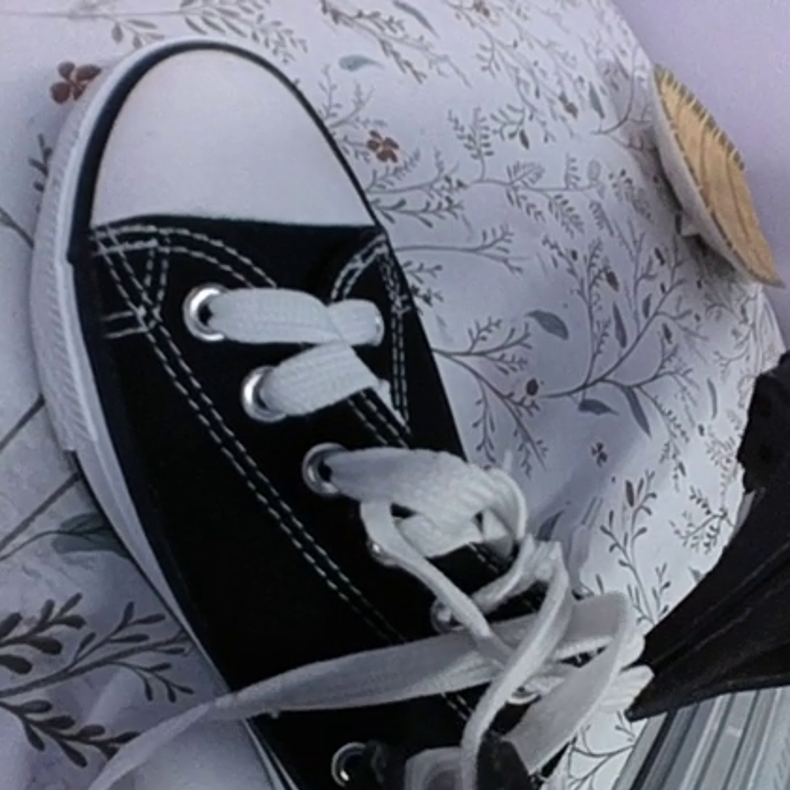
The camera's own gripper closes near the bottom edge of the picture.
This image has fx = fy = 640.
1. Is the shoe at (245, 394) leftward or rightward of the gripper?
Left.
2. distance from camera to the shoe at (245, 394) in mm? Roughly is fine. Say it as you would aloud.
One hundred three millimetres.
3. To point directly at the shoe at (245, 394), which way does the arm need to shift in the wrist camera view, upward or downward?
Up.
